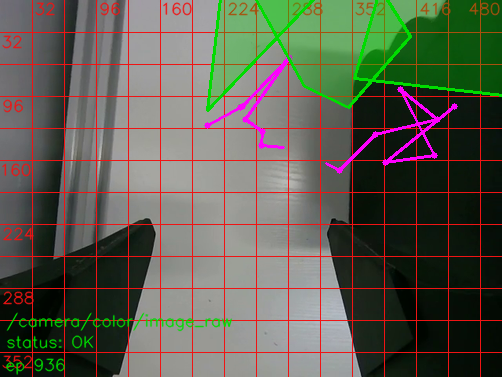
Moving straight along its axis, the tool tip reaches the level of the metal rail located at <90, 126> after 16.1 cm.
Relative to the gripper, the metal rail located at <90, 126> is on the left.
